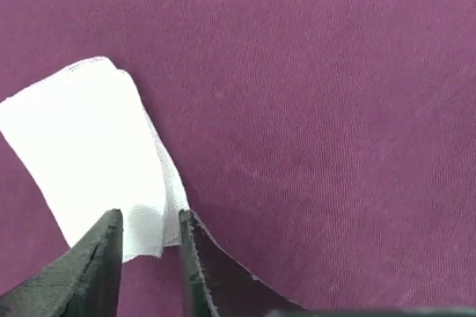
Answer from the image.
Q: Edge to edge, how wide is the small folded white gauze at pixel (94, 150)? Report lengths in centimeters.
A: I'd say 4.9 centimeters.
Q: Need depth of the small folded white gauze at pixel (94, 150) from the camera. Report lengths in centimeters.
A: Approximately 16.0 centimeters.
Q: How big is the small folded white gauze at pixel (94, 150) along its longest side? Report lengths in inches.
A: It's about 2.9 inches long.
